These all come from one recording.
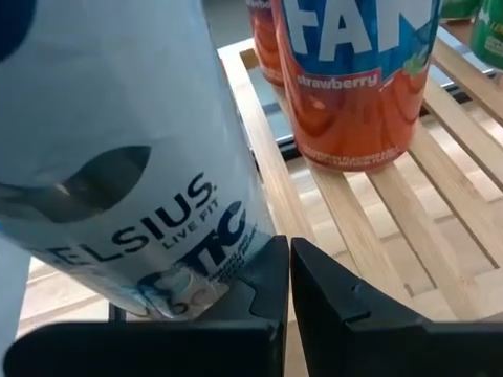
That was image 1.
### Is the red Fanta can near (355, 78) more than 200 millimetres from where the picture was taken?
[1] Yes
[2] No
[2]

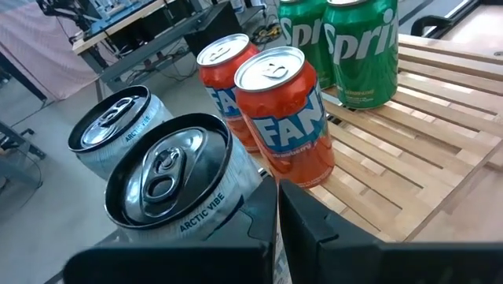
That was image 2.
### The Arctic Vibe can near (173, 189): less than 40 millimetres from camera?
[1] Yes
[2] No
[2]

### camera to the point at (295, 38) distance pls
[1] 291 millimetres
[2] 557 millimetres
[1]

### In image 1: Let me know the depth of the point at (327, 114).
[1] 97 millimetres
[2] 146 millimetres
[2]

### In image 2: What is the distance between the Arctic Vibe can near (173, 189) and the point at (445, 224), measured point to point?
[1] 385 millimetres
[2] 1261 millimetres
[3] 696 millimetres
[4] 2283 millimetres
[1]

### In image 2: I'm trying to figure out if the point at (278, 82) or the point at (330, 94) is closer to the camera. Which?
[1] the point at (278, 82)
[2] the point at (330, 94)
[1]

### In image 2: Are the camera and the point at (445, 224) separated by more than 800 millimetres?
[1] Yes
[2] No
[2]

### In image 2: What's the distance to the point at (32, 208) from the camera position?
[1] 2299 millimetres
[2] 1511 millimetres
[1]

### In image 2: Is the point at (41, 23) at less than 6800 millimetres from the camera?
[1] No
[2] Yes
[2]

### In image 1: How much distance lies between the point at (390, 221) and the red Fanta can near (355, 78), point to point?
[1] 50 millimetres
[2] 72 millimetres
[2]

